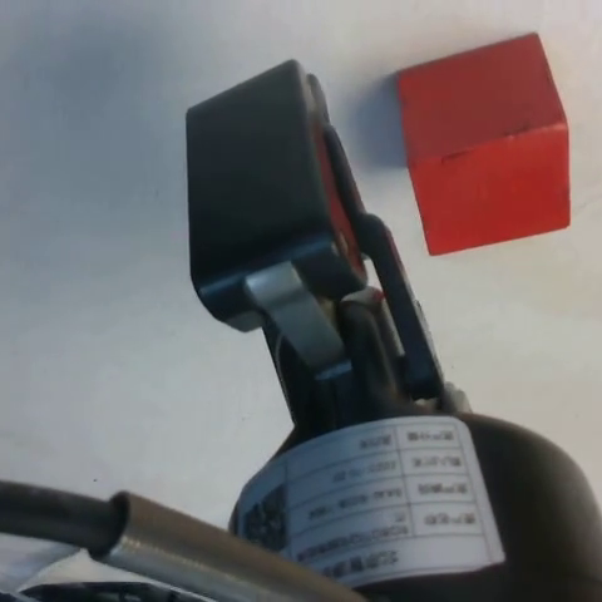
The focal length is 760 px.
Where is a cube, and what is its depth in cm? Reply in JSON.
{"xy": [483, 146], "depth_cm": 24.7}
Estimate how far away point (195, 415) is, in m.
0.485
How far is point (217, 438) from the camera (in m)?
0.507
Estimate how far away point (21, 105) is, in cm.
29.6
